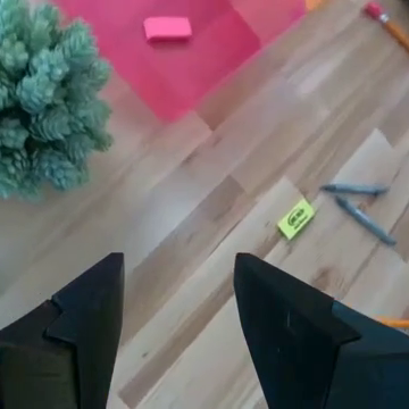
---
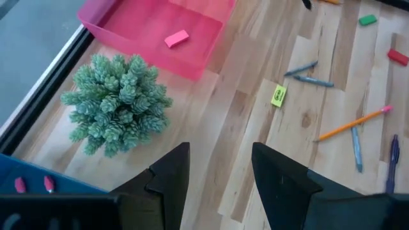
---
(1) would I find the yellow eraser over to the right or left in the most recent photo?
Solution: Right.
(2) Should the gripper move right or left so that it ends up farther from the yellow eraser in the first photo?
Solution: Left.
